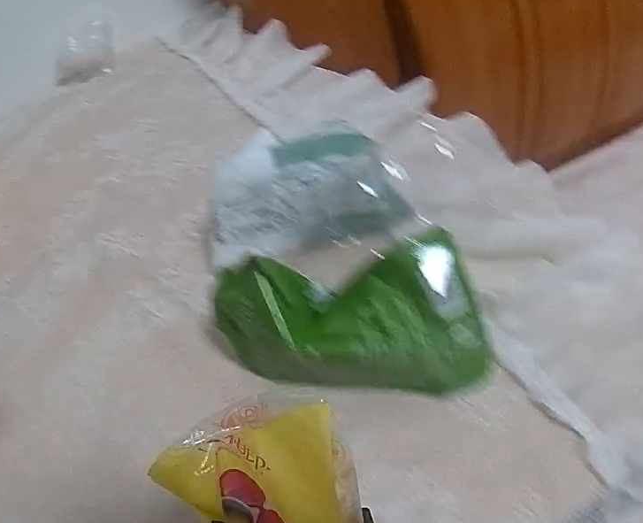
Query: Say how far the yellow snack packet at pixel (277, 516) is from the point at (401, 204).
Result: About 21.1 cm apart.
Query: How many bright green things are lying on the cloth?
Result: Just one
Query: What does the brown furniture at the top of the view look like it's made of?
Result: Polished wood
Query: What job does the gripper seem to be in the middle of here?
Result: It seems to be moving packets around on a pale, ruffled cloth.
